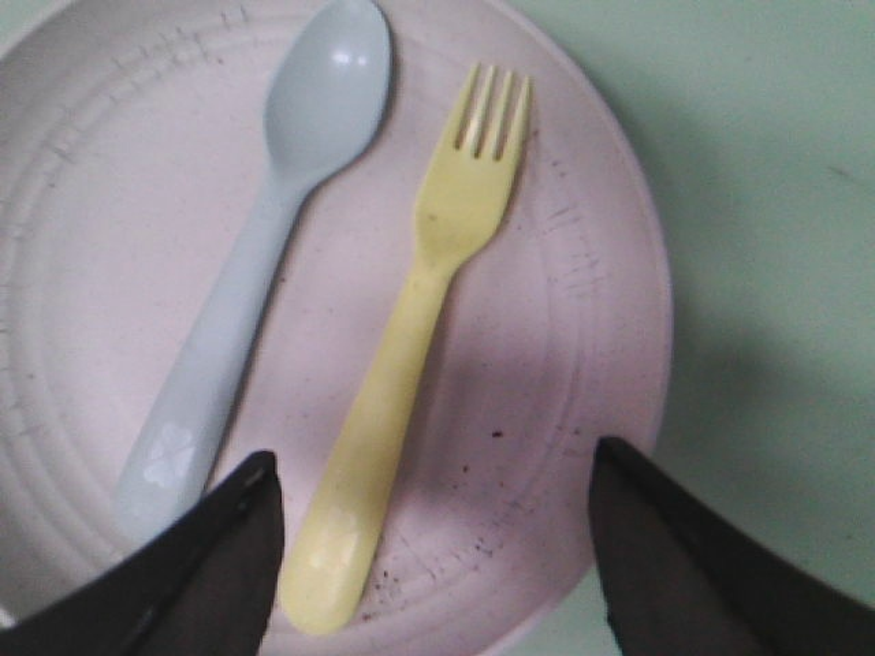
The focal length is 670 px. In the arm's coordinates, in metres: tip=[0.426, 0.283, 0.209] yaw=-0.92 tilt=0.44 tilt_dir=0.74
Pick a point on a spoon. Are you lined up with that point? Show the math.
Spoon: pixel (326, 99)
Where the gripper would land: (459, 445)
Gap right in the image ≈ -0.035 m
Gap up in the image ≈ 0.098 m
Image right, in the arm's axes = (cos(yaw), sin(yaw)) = (cos(-0.92), sin(-0.92)) = (0.606, -0.796)
Image up, in the arm's axes = (-sin(yaw), cos(yaw)) = (0.796, 0.606)
Move = gap right · image right + gap up · image up = -0.035 · (0.606, -0.796) + 0.098 · (0.796, 0.606) = (0.057, 0.087) m
Goal = tip + move = (0.426, 0.283) + (0.057, 0.087) = (0.483, 0.370) m
Length of the move = √(0.057² + 0.087²) = 0.104 m
Lined up (within 0.02 m)? 0.104 ≥ 0.02, so no
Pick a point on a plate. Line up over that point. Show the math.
Plate: pixel (131, 149)
Where the gripper would land: (459, 445)
Gap right in the image ≈ -0.092 m
Gap up in the image ≈ 0.086 m
Image right, in the arm's axes = (cos(yaw), sin(yaw)) = (cos(-0.92), sin(-0.92)) = (0.606, -0.796)
Image up, in the arm's axes = (-sin(yaw), cos(yaw)) = (0.796, 0.606)
Move = gap right · image right + gap up · image up = -0.092 · (0.606, -0.796) + 0.086 · (0.796, 0.606) = (0.013, 0.125) m
Goal = tip + move = (0.426, 0.283) + (0.013, 0.125) = (0.439, 0.408) m
Length of the move = √(0.013² + 0.125²) = 0.126 m
Lined up to begin with (within 0.02 m)? 0.126 ≥ 0.02, so no
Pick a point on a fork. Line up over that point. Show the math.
Fork: pixel (466, 187)
Where the gripper would land: (459, 445)
Gap right in the image ≈ 0.004 m
Gap up in the image ≈ 0.073 m
Image right, in the arm's axes = (cos(yaw), sin(yaw)) = (cos(-0.92), sin(-0.92)) = (0.606, -0.796)
Image up, in the arm's axes = (-sin(yaw), cos(yaw)) = (0.796, 0.606)
Move = gap right · image right + gap up · image up = 0.004 · (0.606, -0.796) + 0.073 · (0.796, 0.606) = (0.061, 0.041) m
Goal = tip + move = (0.426, 0.283) + (0.061, 0.041) = (0.487, 0.324) m
Length of the move = √(0.061² + 0.041²) = 0.073 m
Lined up to begin with (within 0.02 m)? 0.073 ≥ 0.02, so no
